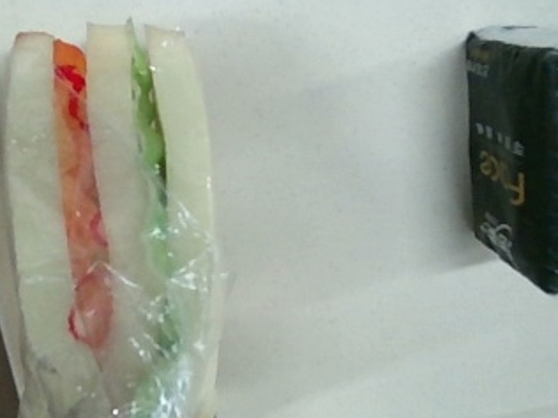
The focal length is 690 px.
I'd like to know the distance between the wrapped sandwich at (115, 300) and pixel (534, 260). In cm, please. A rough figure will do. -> Between the wrapped sandwich at (115, 300) and pixel (534, 260), the distance is 13 centimeters.
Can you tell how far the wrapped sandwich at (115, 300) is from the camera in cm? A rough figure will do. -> The image puts the wrapped sandwich at (115, 300) at a depth of 14 centimeters.
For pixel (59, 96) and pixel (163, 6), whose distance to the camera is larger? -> In terms of distance to the camera, between pixel (59, 96) and pixel (163, 6) the larger belongs to pixel (163, 6).
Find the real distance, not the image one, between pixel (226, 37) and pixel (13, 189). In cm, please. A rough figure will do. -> The Euclidean distance from pixel (226, 37) to pixel (13, 189) measures 10 centimeters.
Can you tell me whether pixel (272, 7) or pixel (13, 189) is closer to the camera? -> When pixel (272, 7) and pixel (13, 189) are compared by distance to the camera, the closer is pixel (13, 189).
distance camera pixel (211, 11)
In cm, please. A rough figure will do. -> Pixel (211, 11) appears at a camera distance of 22 centimeters.
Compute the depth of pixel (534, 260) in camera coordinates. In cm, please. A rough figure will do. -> Looking through the camera, pixel (534, 260) is about 21 centimeters away.
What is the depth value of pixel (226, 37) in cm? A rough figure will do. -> The camera's distance to pixel (226, 37) comes out to 23 centimeters.
